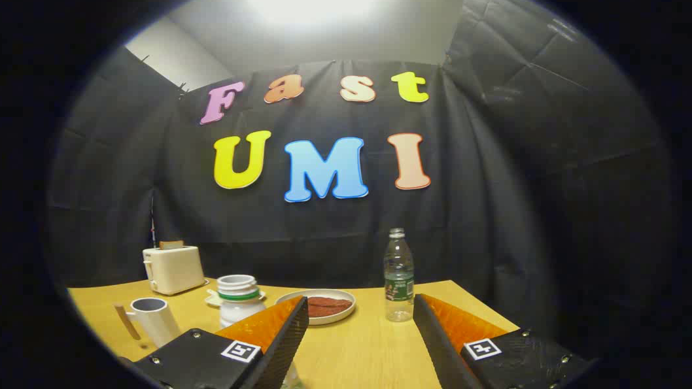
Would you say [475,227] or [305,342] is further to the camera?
[475,227]

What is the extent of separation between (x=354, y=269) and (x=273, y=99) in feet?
2.965

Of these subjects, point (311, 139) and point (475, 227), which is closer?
point (475, 227)

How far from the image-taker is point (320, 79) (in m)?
0.884

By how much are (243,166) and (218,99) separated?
55.9 cm

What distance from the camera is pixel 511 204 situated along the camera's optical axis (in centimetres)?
60.0

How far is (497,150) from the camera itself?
674mm

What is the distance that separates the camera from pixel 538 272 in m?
0.452

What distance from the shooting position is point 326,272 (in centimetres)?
70.6

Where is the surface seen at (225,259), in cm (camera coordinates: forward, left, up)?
(73.3, 49.2, -28.7)

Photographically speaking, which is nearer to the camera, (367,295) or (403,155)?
(367,295)

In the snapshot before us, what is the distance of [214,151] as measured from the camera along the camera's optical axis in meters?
0.834

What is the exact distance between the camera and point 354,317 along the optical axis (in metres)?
0.368

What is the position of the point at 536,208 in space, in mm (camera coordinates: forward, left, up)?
(526, -659, -33)

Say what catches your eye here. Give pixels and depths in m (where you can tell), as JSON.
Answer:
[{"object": "white mug", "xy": [155, 318]}, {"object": "wooden table", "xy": [364, 370], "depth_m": 0.184}, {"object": "brown stick-like handle", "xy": [127, 323]}, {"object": "cream toaster", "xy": [171, 269]}, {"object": "small white saucer", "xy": [212, 299], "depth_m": 0.415}, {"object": "white wide-mouthed jar", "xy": [238, 295]}]

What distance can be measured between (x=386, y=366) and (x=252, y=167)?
842 mm

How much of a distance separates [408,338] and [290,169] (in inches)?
28.36

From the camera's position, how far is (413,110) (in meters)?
0.824
